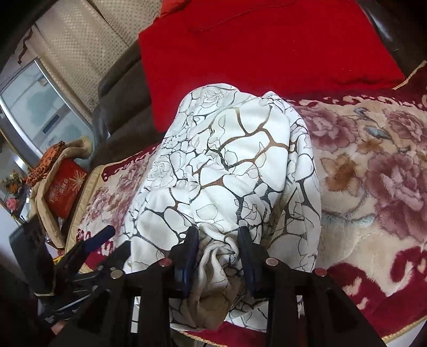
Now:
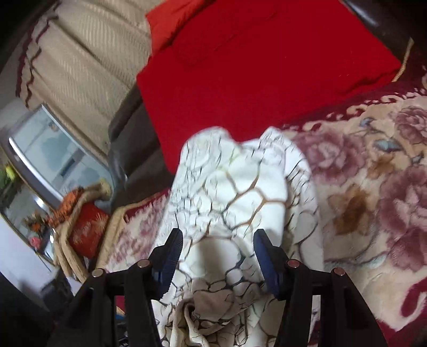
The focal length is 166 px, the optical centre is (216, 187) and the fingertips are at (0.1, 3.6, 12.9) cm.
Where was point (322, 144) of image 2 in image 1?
[316, 118]
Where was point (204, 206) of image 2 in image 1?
[200, 147]
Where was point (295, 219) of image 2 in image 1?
[292, 164]
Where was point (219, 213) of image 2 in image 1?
[217, 153]
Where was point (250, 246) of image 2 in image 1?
[251, 183]
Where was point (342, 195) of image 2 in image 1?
[333, 160]
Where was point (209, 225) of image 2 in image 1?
[204, 164]
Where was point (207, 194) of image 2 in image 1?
[212, 134]
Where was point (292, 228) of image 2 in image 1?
[290, 173]
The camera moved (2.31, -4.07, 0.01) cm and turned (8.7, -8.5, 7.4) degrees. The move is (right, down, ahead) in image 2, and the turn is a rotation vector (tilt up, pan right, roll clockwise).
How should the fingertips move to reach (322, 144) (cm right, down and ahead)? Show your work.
In image 1: (316, 118)
Lens distortion: too large to triangulate
Depth: about 22.5 cm
Right of the camera: about 17.4 cm
Down from the camera: about -7.1 cm
From the fingertips = (right, down, depth) - fingertips = (17.4, -7.1, 22.5) - (0.1, 3.6, 12.9) = (17.3, -10.7, 9.6) cm
Between the fingers? no
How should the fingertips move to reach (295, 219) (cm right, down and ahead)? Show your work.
In image 1: (292, 164)
Lens distortion: too large to triangulate
Depth: about 12.9 cm
Right of the camera: about 6.7 cm
Down from the camera: about 2.7 cm
From the fingertips = (right, down, depth) - fingertips = (6.7, 2.7, 12.9) - (0.1, 3.6, 12.9) = (6.6, -0.9, 0.0) cm
Between the fingers? no
